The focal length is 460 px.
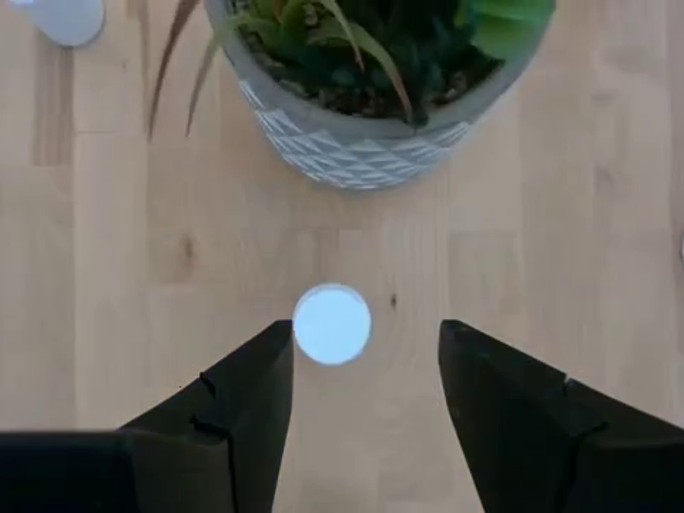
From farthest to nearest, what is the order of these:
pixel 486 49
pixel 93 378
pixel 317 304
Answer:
pixel 93 378 > pixel 317 304 > pixel 486 49

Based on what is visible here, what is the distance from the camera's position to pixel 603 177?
0.970 ft

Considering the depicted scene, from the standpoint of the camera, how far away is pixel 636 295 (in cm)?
29.5

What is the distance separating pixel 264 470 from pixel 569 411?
0.157 ft

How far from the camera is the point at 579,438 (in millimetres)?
58

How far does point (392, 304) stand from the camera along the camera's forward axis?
0.948 feet

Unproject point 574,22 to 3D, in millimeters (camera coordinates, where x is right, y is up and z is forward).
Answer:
(146, 148, 297)

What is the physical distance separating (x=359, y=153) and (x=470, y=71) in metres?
0.05

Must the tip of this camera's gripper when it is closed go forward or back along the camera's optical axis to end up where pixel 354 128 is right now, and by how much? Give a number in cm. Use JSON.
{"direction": "forward", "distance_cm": 5.5}

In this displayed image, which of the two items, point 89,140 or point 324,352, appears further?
point 89,140

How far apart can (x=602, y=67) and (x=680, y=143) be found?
68 mm

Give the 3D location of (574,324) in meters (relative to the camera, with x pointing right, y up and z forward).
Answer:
(0.144, -0.042, 0.293)

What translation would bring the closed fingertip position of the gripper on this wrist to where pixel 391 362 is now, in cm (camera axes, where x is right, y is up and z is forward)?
(2.5, -4.6, 17.8)

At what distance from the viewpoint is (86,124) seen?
0.28 metres

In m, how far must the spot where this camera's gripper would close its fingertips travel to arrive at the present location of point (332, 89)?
0.09

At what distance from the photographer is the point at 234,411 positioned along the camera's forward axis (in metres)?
0.06

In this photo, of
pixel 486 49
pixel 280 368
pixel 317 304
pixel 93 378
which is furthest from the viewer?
pixel 93 378

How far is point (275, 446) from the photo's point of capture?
0.275 feet

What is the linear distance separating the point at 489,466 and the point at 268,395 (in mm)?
41

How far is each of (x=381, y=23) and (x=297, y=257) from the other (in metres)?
0.17

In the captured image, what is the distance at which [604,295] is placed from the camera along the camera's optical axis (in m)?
0.29

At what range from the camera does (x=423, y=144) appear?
18.4 cm

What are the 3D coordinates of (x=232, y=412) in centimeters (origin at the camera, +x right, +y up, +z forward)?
(-1.5, -2.1, 6.2)

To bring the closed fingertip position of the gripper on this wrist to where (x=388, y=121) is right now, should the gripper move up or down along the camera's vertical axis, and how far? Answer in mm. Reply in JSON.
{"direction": "up", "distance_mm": 66}

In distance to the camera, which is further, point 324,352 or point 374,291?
point 374,291

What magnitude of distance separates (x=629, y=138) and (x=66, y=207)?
14.03 inches
